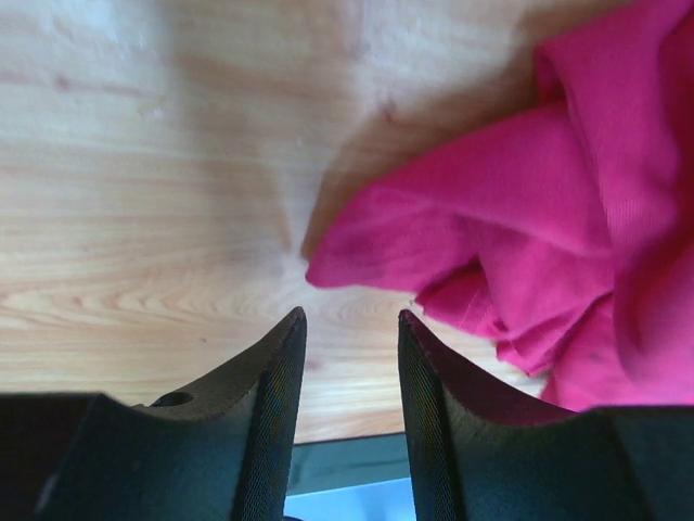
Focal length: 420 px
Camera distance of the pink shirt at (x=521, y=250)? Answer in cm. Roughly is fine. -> approx. 13 cm
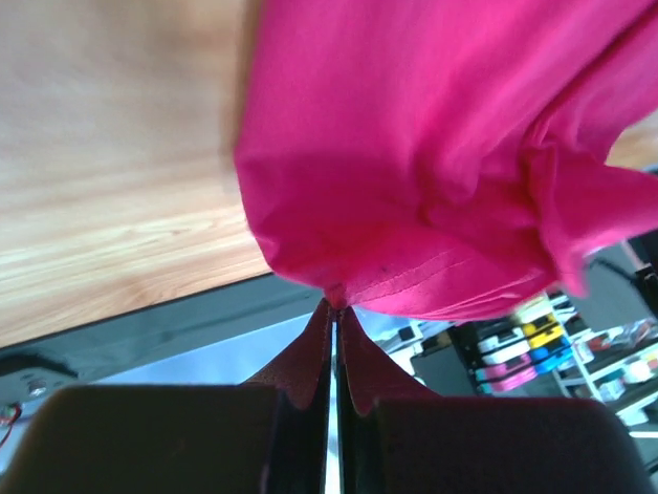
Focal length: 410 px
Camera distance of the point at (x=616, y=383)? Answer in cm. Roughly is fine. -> approx. 342 cm
